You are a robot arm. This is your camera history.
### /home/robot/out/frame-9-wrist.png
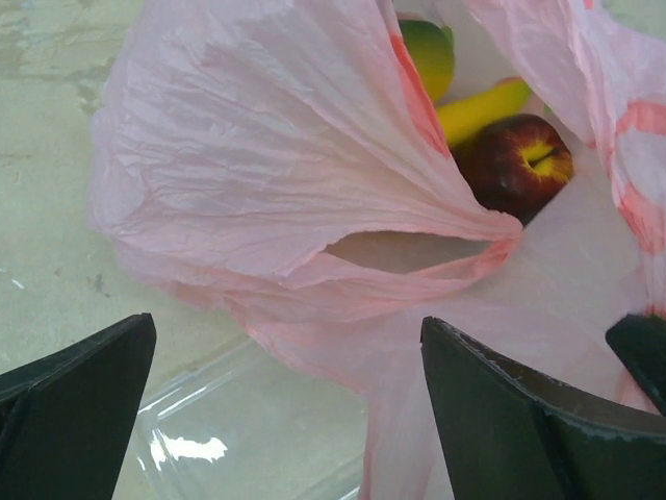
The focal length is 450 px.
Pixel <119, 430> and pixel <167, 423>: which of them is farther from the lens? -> pixel <167, 423>
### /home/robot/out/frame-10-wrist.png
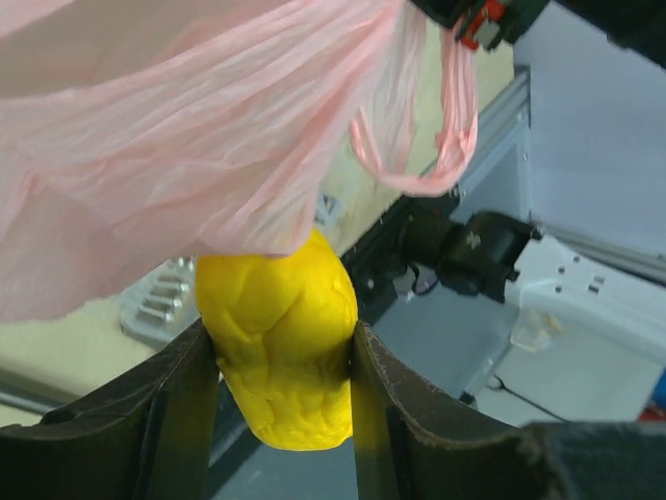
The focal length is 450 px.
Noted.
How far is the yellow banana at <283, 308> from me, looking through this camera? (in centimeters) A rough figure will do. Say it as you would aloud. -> twelve centimetres
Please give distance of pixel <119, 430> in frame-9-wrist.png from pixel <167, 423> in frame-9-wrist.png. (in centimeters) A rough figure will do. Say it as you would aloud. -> twenty centimetres
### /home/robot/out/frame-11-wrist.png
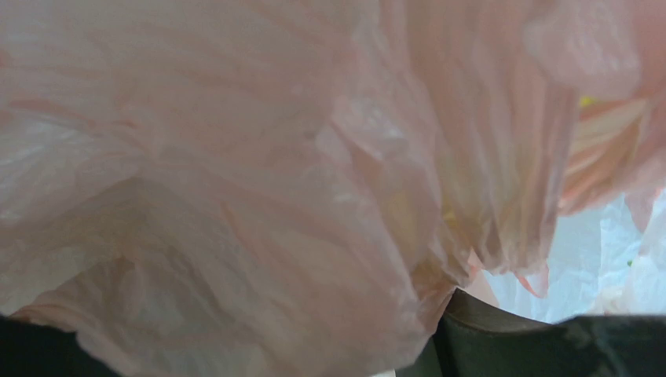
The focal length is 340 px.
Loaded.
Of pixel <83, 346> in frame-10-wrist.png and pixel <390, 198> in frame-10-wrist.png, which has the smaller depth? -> pixel <83, 346> in frame-10-wrist.png
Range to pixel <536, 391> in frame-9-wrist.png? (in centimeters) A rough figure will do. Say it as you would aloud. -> nine centimetres
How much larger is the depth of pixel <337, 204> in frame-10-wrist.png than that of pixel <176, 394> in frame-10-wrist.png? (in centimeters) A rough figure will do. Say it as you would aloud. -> thirty-seven centimetres
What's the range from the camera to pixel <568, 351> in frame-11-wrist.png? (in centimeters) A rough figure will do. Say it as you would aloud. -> three centimetres
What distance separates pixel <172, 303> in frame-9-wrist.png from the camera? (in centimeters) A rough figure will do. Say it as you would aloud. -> thirty centimetres
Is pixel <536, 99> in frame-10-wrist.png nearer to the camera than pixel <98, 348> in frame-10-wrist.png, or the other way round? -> pixel <98, 348> in frame-10-wrist.png
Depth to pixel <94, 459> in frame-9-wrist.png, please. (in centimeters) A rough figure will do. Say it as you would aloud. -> ten centimetres
